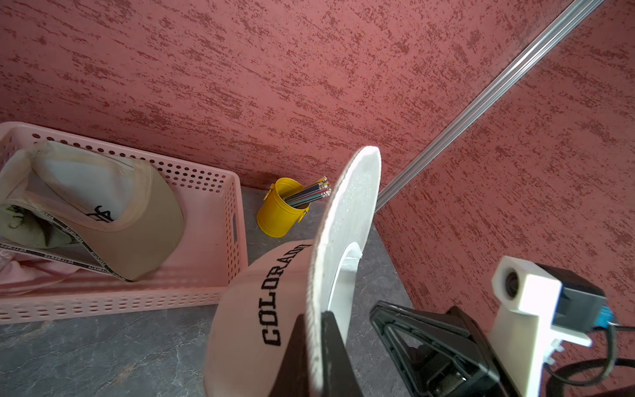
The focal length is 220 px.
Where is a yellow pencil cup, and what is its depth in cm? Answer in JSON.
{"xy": [276, 217], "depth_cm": 52.4}
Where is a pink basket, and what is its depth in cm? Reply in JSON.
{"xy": [190, 280], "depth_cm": 40.2}
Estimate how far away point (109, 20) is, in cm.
32.1
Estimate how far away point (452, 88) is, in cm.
61.0
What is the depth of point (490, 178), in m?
0.640
